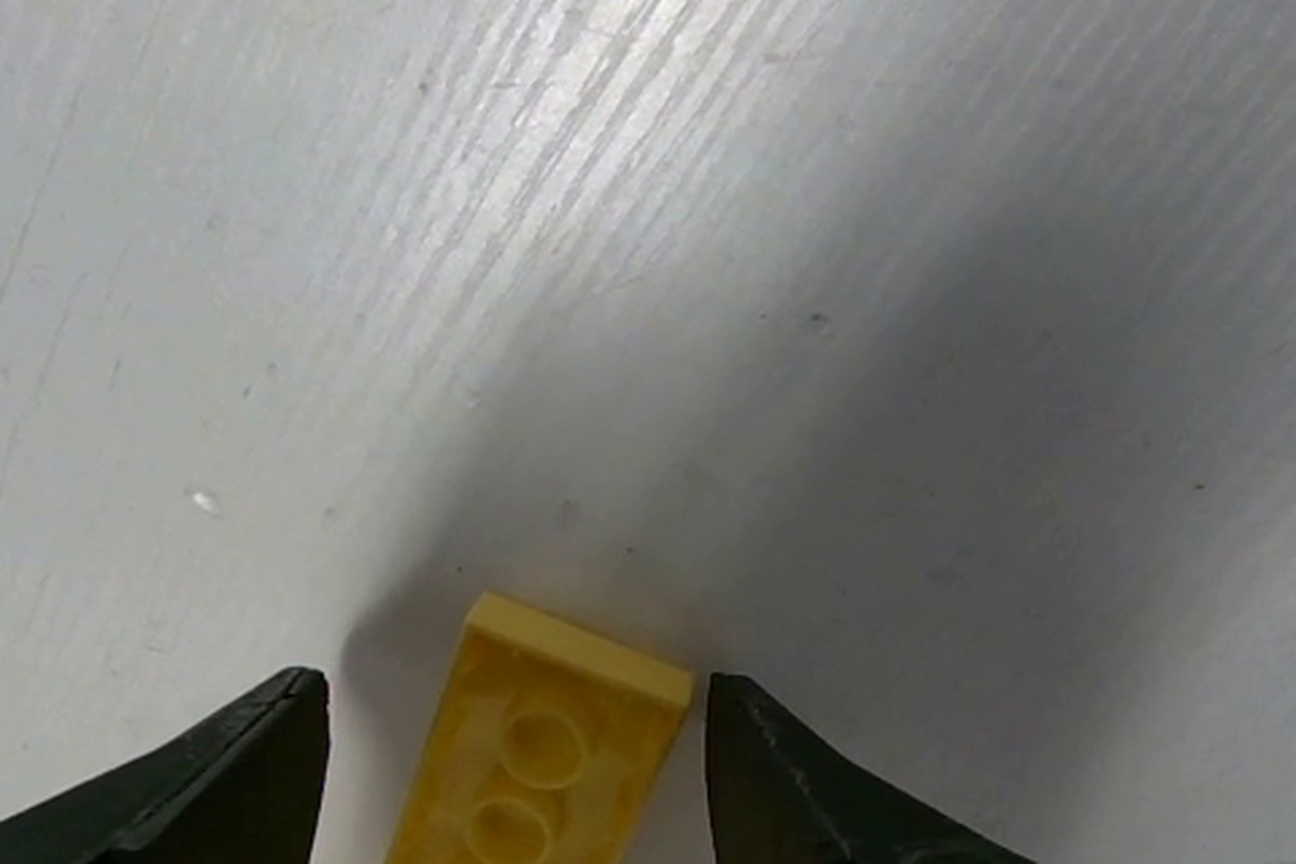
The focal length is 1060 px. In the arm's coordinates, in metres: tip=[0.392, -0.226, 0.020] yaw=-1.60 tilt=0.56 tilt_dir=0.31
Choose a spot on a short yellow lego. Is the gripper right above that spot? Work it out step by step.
Short yellow lego: at (554, 727)
Going straight down, the gripper lands at: (511, 694)
Gap right in the picture: about 0.008 m
Gap up in the picture: about -0.002 m
Picture right, in the arm's axes = (cos(yaw), sin(yaw)) = (cos(-1.60), sin(-1.60)) = (-0.029, -1.000)
Picture up, in the arm's axes = (-sin(yaw), cos(yaw)) = (1.000, -0.029)
Move = gap right * picture right + gap up * picture up = 0.008 * (-0.029, -1.000) + (-0.002) * (1.000, -0.029) = (-0.002, -0.008) m
Goal = tip + move = (0.392, -0.226) + (-0.002, -0.008) = (0.390, -0.234) m
Distance to move = sqrt((-0.002)^2 + (-0.008)^2) = 0.008 m
Lined up (within 0.02 m)? 0.008 < 0.02, so yes
